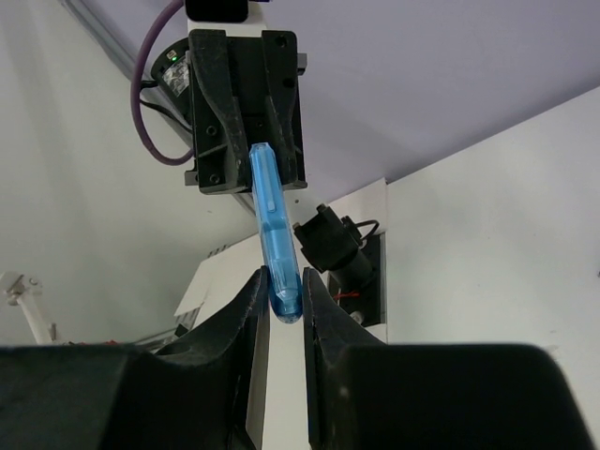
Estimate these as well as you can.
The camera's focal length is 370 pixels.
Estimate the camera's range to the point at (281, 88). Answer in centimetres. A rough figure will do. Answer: Approx. 22 centimetres.
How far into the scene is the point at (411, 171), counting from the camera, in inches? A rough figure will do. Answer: Approx. 31 inches.
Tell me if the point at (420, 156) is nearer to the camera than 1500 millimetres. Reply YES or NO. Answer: YES.
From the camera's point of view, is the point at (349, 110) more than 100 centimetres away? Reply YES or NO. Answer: NO.
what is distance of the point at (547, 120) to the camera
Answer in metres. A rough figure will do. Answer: Approx. 0.63 metres.
